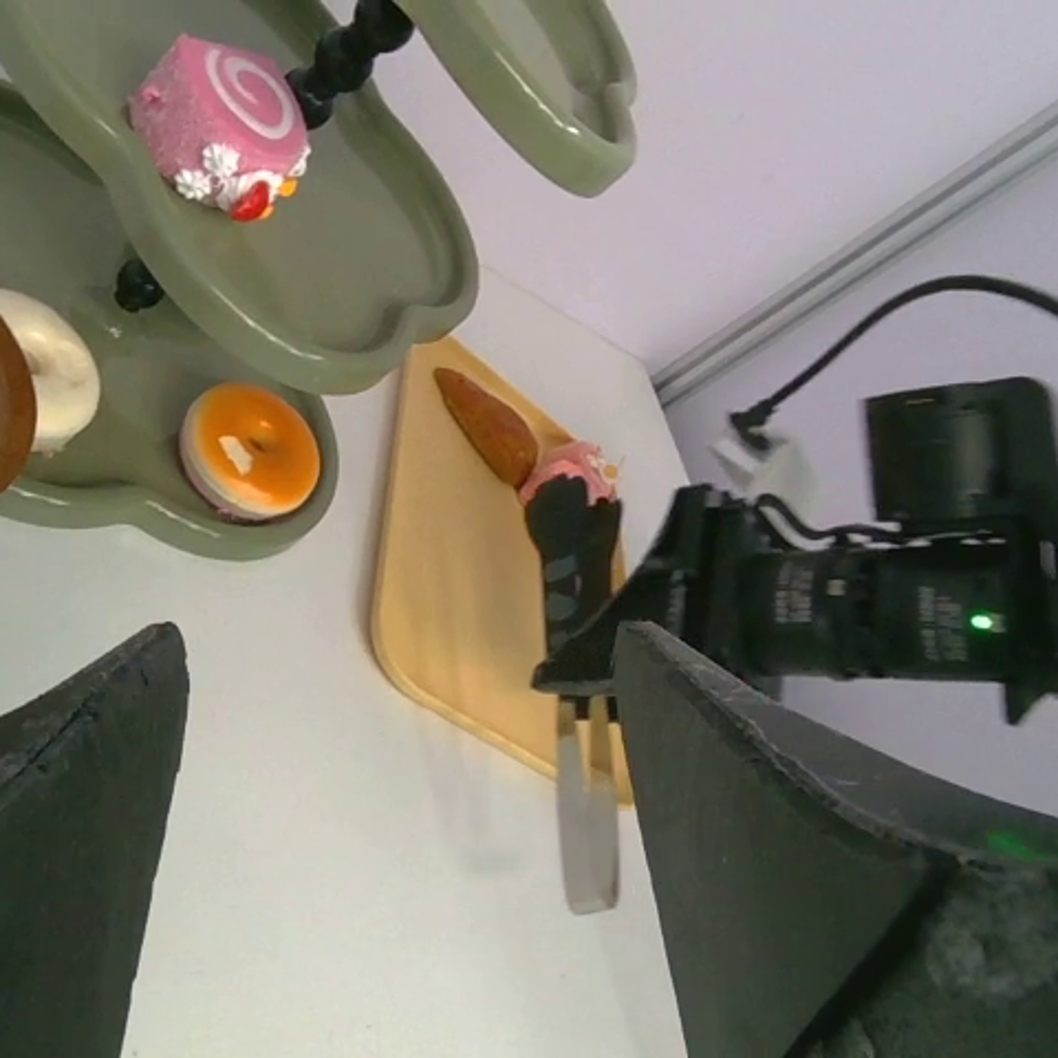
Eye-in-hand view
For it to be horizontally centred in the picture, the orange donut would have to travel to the right.
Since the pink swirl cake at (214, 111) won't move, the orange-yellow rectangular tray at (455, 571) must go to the left in the image to meet it.
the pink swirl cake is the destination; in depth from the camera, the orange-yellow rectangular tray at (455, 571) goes closer
